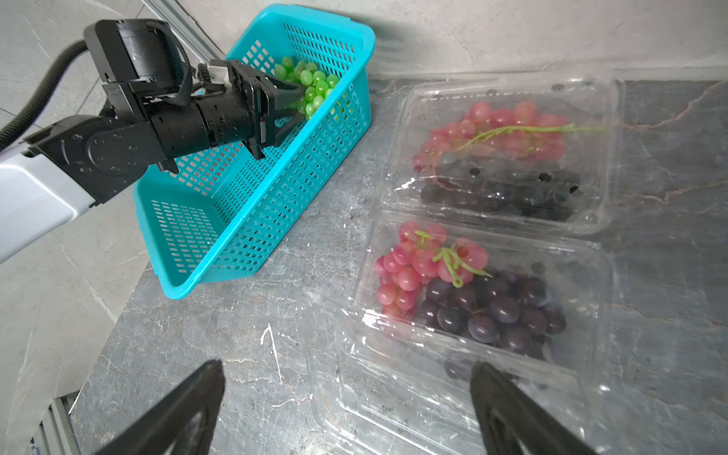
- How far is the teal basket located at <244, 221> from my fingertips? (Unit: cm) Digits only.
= 22.8
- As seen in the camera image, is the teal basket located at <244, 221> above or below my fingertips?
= above
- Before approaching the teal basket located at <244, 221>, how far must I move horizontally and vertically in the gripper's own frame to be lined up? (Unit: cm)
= left: 11.9, down: 3.2
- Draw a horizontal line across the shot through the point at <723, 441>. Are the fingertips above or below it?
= above
